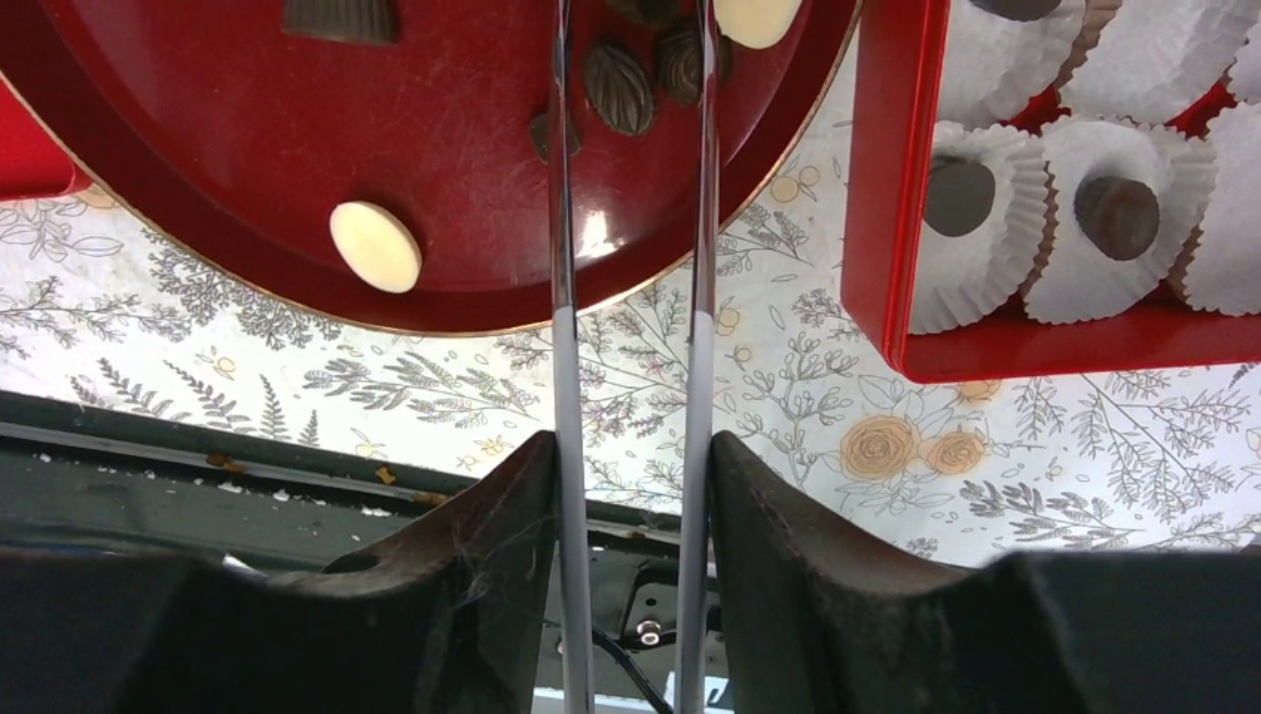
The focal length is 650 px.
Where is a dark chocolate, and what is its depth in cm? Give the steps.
Position in the image: (1114, 204)
Opposite edges: (1077, 218), (1159, 218)
Apparent span = 1159 - 1077 = 82 px
True span ~ 3.0 cm
Depth = focal length * true span / apparent span = 650 * 3.0 / 82 = 23.8 cm
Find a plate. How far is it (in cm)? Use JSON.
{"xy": [238, 125], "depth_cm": 24.4}
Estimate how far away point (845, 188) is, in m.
0.26
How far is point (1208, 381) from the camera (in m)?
0.31
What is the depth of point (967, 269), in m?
0.26
